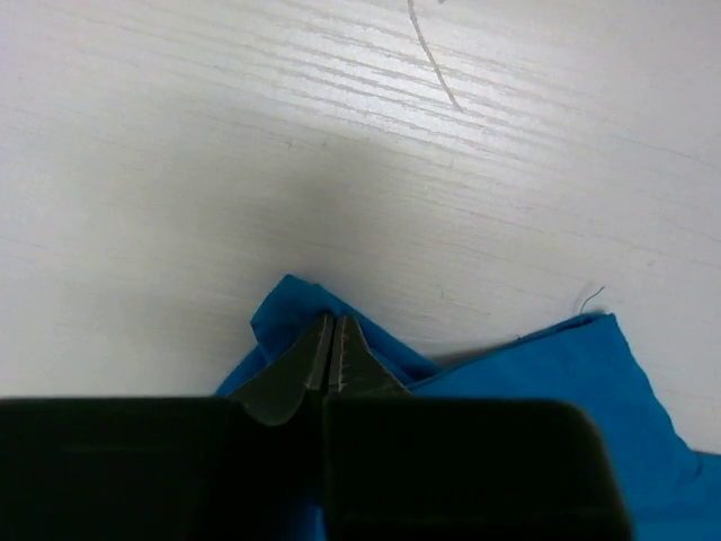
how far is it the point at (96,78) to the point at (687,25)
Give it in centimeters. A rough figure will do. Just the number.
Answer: 18
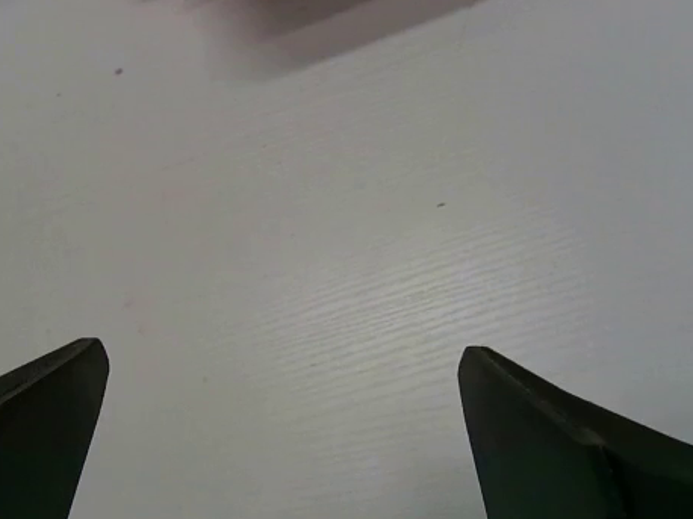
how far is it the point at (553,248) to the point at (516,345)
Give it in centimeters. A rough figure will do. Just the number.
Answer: 5
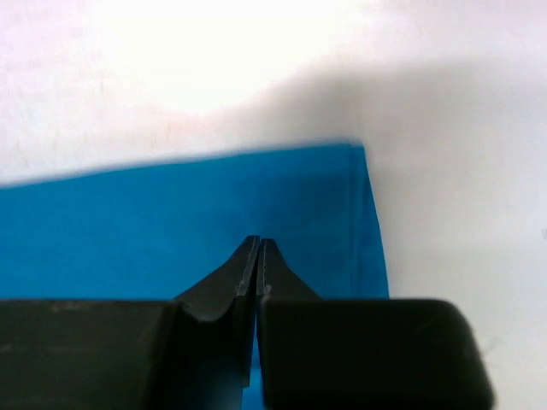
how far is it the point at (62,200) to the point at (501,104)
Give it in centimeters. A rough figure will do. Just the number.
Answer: 21
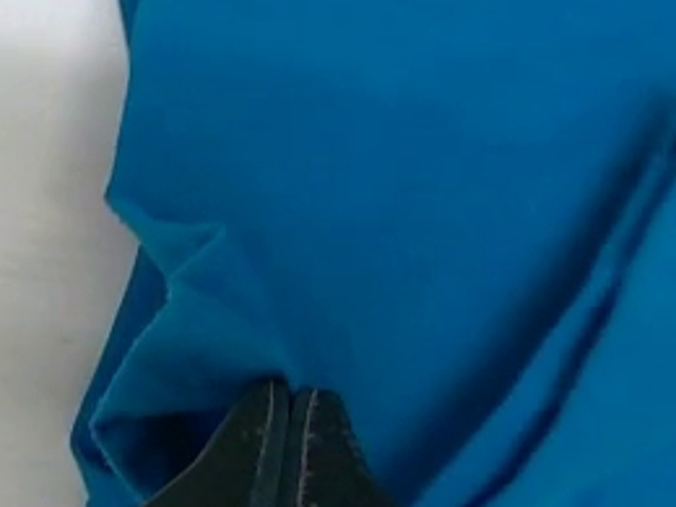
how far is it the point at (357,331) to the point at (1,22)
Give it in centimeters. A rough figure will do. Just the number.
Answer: 11
